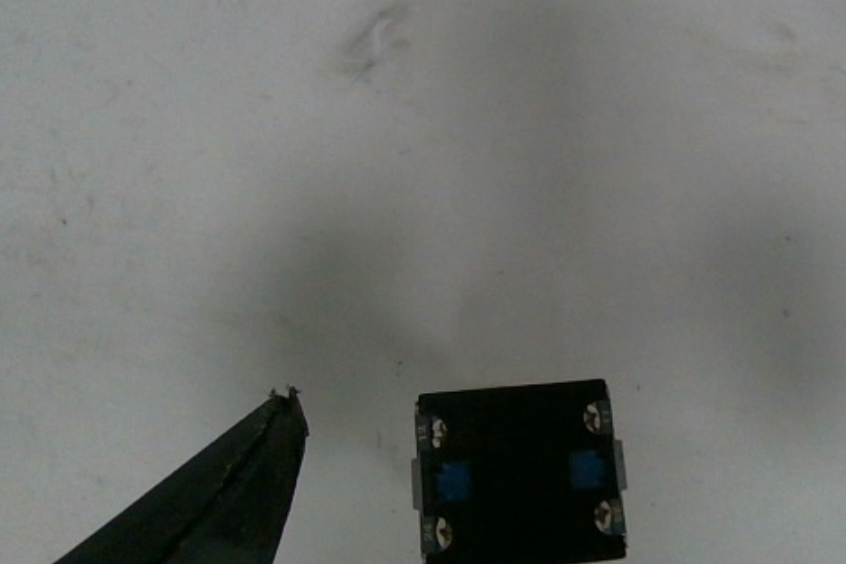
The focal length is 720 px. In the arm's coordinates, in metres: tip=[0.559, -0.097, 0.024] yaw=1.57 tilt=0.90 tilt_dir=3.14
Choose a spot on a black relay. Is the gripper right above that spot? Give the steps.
Black relay: at (521, 476)
Spot straight below the gripper: (569, 421)
Gap right in the image ≈ -0.008 m
Gap up in the image ≈ -0.009 m
Image right, in the arm's axes = (cos(yaw), sin(yaw)) = (cos(1.57), sin(1.57)) = (0.001, 1.000)
Image up, in the arm's axes = (-sin(yaw), cos(yaw)) = (-1.000, 0.001)
Move = gap right × image right + gap up × image up = -0.008 × (0.001, 1.000) + (-0.009) × (-1.000, 0.001) = (0.009, -0.008) m
Goal = tip + move = (0.559, -0.097) + (0.009, -0.008) = (0.568, -0.105) m
Length of the move = √(0.009² + (-0.008)²) = 0.012 m
Lined up (within 0.02 m)? 0.012 < 0.02, so yes
